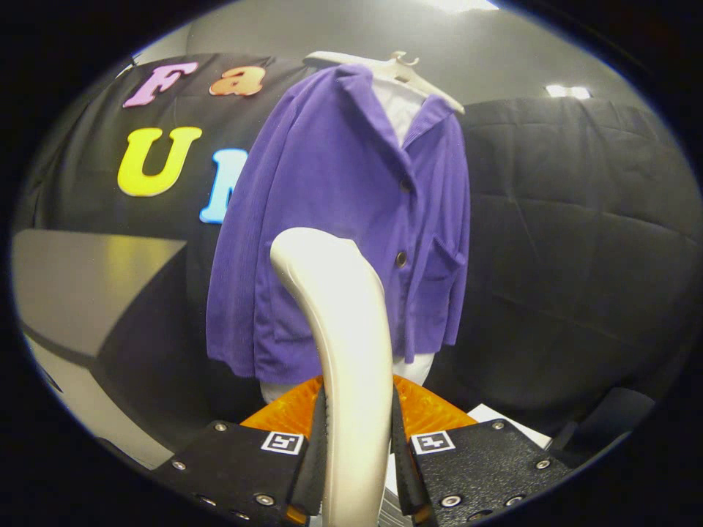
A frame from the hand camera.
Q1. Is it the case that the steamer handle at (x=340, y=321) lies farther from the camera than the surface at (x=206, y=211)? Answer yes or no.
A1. no

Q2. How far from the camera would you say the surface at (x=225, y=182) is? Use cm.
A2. 68.0 cm

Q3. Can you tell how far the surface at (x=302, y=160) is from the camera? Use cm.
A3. 27.8 cm

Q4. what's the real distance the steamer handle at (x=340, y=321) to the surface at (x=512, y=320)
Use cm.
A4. 77.7 cm

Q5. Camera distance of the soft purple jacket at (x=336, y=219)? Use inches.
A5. 12.2 in

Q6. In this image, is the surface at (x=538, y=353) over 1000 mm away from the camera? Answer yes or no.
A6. no

